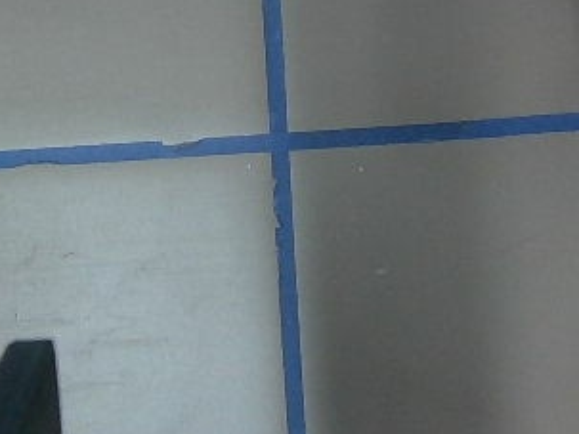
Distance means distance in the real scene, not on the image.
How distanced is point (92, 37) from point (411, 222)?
19.8cm

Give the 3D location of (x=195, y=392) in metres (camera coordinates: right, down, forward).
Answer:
(-0.051, 0.095, 0.495)

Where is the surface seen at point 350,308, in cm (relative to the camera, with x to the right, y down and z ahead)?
(3.3, 4.9, 48.9)

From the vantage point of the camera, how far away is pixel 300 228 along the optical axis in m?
0.484

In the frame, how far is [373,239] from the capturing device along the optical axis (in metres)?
0.485

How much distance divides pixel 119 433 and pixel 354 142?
204mm

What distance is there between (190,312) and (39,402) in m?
0.357

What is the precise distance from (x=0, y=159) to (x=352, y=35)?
0.201 meters

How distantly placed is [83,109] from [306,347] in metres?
0.176

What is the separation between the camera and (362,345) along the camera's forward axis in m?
0.492

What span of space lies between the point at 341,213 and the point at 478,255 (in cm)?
7.7

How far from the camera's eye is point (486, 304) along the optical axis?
0.489 metres

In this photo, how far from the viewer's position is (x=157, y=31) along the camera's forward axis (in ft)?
1.542

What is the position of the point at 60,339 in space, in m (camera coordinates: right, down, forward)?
(-0.125, 0.066, 0.491)

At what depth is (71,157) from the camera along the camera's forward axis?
0.478 m

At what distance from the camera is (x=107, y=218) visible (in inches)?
19.00

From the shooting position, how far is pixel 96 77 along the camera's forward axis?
1.551ft

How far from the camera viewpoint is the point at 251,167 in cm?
47.9
